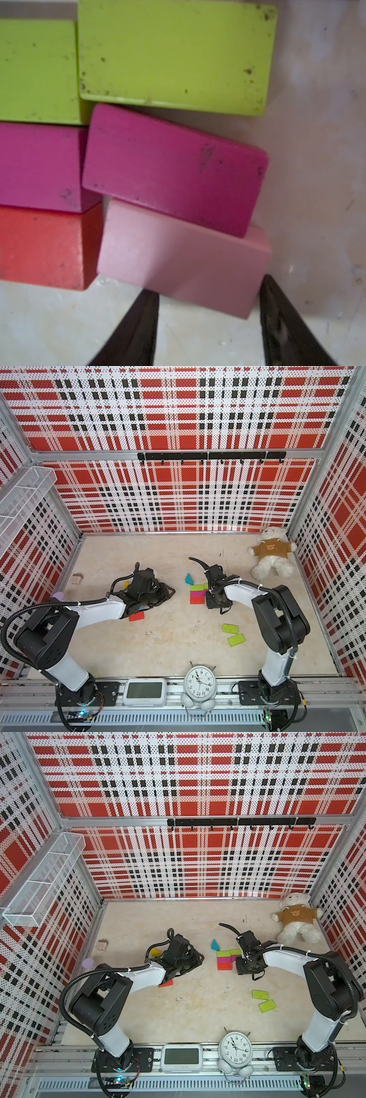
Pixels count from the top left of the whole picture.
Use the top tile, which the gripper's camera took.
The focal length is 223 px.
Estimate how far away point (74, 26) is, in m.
0.069
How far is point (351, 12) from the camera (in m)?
0.076
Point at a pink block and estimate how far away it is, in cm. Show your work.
Position in the image: (183, 258)
Edges: (102, 243), (263, 275)
Apparent span = sqrt((263 - 102)^2 + (275 - 243)^2) = 164 px
Actual span ≈ 6.0 cm
Distance = focal length * actual span / apparent span = 223 * 6.0 / 164 = 8.2 cm
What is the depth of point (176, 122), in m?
0.087
